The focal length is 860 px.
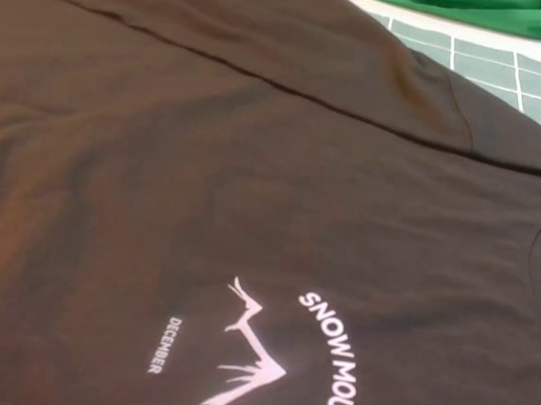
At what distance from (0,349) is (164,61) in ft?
0.684

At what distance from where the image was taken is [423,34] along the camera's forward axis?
0.583m

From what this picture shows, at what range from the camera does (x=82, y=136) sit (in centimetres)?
39.9

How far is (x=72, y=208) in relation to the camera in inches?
14.18

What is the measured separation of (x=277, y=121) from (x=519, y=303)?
155 mm

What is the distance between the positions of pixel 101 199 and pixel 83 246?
1.15 inches

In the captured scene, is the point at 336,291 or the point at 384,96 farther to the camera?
the point at 384,96

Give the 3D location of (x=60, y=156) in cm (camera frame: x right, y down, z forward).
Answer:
(-9.1, -2.0, 38.6)

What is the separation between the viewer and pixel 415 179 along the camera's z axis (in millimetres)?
415

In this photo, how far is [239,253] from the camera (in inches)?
13.92

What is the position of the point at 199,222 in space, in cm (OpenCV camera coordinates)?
(-3.0, 0.8, 36.6)

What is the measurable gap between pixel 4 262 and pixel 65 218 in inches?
1.30

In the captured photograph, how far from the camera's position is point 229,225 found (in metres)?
0.368

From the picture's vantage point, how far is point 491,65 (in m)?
0.565

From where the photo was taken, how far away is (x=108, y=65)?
45.4 cm

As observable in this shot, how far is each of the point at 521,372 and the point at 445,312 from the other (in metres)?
0.039

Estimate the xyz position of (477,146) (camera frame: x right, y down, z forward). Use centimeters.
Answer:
(10.9, -3.0, 44.6)

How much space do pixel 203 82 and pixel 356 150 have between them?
0.091 meters

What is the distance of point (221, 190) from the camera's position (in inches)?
15.18

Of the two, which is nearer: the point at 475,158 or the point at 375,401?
the point at 375,401
